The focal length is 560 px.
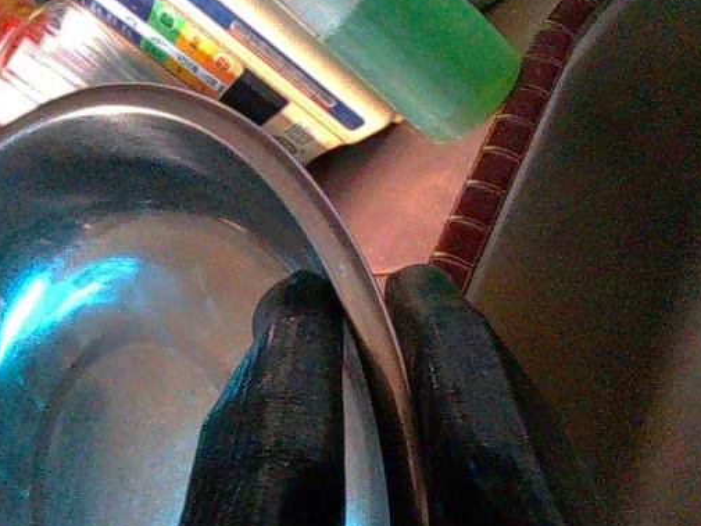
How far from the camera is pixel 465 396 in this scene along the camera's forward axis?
0.065 meters

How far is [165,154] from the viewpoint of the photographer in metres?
0.126

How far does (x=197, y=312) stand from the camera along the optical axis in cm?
14.2

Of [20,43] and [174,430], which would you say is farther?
[20,43]

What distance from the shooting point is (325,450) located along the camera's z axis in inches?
2.37

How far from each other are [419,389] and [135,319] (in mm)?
107

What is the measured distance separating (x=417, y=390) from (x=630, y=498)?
0.783ft

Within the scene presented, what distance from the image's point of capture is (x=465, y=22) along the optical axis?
10.63 inches

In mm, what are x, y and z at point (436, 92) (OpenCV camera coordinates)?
(41, -82, 269)

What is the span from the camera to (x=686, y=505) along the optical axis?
0.249 meters

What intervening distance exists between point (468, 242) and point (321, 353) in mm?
188

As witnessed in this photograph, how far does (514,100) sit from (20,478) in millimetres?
255

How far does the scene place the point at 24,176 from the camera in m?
0.143

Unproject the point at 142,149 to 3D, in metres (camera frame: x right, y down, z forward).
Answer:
(-0.049, -0.027, 0.129)

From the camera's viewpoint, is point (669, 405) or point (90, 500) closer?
point (90, 500)

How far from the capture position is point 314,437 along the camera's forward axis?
0.061 meters

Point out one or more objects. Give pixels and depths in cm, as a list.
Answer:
- bowl [93, 353]: 15.9 cm

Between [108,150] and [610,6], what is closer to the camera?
[108,150]
